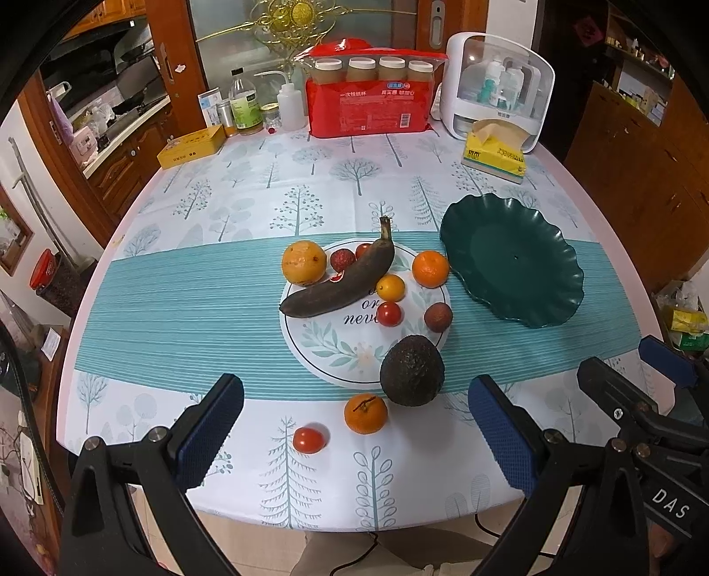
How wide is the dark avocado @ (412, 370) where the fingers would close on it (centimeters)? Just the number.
6.1
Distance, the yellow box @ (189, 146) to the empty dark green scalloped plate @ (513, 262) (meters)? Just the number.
0.742
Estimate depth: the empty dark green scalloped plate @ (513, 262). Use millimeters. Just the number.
338
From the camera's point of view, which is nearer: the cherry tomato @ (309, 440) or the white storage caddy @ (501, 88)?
cherry tomato
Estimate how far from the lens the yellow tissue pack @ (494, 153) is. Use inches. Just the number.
16.8
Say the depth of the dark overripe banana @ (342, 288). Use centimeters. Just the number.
29.2
